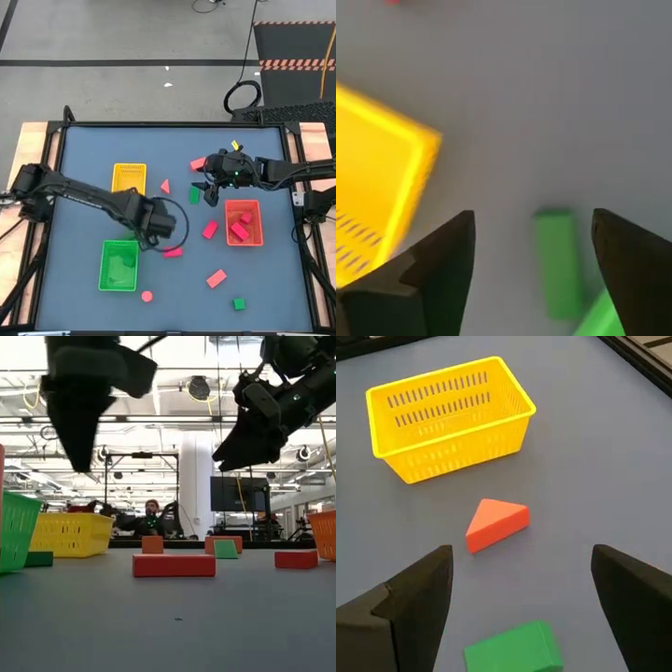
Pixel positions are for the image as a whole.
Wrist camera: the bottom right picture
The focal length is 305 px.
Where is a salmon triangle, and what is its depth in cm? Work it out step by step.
Location: (496, 523)
Endpoints: (466, 533), (520, 505)
Apparent size = sqrt((520 - 466)^2 + (533 - 505)^2) = 61 px
Physical size ≈ 5.1 cm
Depth = focal length * physical size / apparent size = 305 * 5.1 / 61 = 25.5 cm
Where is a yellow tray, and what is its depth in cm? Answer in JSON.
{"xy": [450, 419], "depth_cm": 36.1}
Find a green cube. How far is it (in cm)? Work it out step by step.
Location: (513, 647)
Endpoints: (467, 645), (557, 645)
Apparent size = 557 - 467 = 90 px
Physical size ≈ 6.3 cm
Depth = focal length * physical size / apparent size = 305 * 6.3 / 90 = 21.4 cm
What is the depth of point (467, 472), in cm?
31.6
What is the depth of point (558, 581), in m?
0.241
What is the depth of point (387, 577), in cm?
25.5
